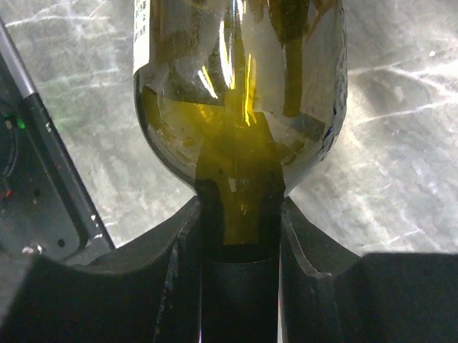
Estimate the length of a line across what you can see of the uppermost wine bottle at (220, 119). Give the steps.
Physical size ≈ 6.7 cm
Endpoints: (139, 119), (343, 119)
Apparent size = 343 − 139 = 204 px
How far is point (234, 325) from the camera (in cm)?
10.8
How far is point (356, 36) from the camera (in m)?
0.201
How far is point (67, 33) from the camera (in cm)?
23.7
